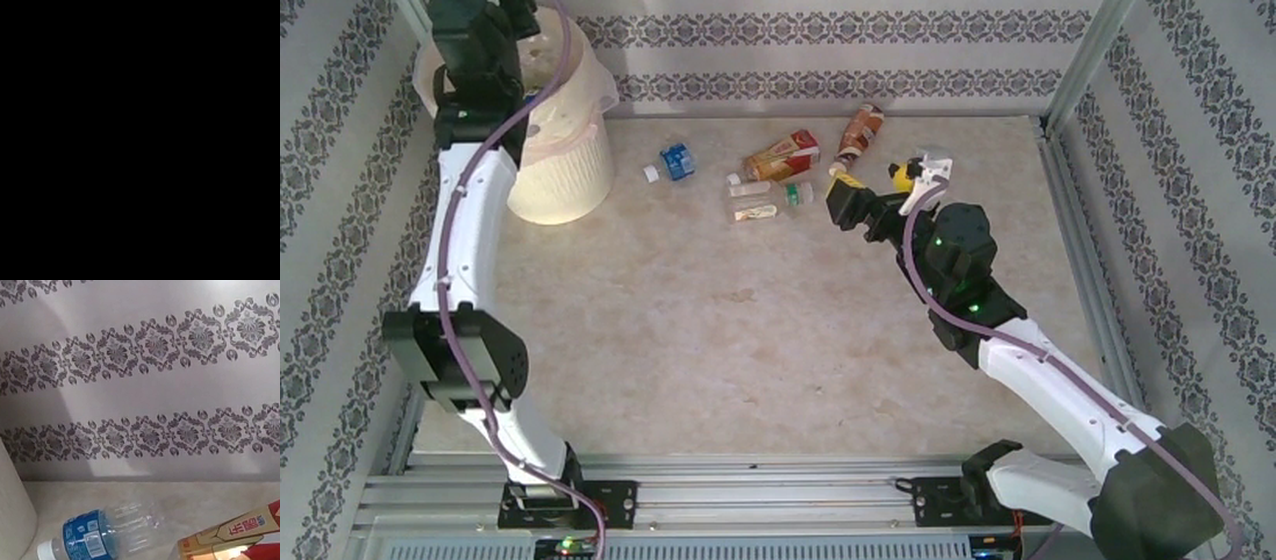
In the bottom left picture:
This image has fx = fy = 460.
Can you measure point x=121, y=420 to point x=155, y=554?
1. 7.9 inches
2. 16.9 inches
1
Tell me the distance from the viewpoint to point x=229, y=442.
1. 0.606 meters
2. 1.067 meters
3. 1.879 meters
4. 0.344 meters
1
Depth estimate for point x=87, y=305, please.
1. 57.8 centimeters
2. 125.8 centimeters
1
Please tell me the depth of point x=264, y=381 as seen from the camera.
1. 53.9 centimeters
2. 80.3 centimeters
1
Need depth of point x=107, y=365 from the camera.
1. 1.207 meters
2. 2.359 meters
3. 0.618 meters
3
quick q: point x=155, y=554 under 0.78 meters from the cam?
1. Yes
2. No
1
